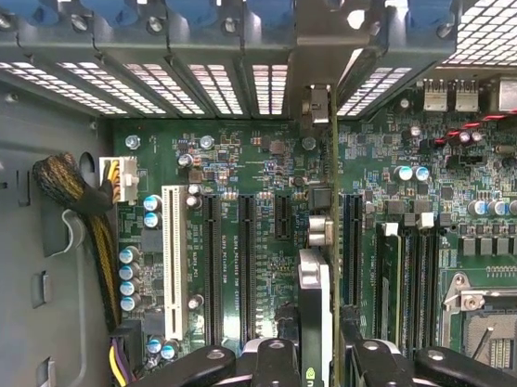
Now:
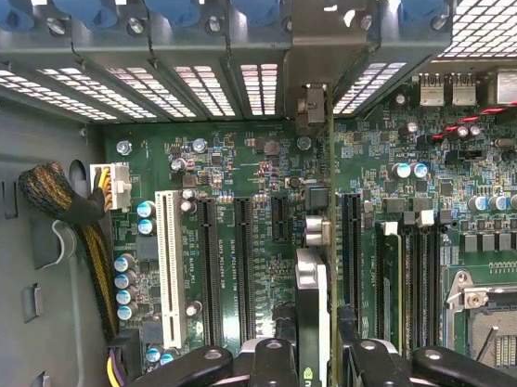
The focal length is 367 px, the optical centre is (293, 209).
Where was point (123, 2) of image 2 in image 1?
[144, 1]
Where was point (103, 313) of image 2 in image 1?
[107, 303]
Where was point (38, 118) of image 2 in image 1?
[52, 110]
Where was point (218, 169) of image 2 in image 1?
[224, 166]
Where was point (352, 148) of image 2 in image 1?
[355, 150]
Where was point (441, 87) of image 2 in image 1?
[444, 93]
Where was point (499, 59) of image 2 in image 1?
[502, 68]
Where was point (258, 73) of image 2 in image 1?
[268, 74]
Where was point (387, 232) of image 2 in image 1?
[387, 233]
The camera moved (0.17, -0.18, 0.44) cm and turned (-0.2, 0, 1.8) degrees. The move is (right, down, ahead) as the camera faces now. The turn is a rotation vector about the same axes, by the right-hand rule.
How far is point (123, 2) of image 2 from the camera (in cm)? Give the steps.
Match in image 1: (144, 1)
Lens distortion: small
Without the rotation = (144, 1) rotated by (0.2, 0, -1.8) degrees = (137, 4)
Disparity in x = 137 - 123 = 14 px
Pixels from centre = 137 - 293 = -156 px
Depth = (focal length * move right - pixels from centre * move ahead) / disparity = (367 * 0.17 - (-156) * 0.44) / 14 = (62.39 - (-68.64)) / 14 = 131.03 / 14 = 9.4 cm
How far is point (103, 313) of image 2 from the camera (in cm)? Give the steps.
Match in image 1: (107, 303)
Lens distortion: small
Without the rotation = (107, 303) rotated by (0.2, 0, -1.8) degrees = (110, 307)
Disparity in x = 110 - 103 = 7 px, too small to triangulate
Depth by eye: about 20.2 cm
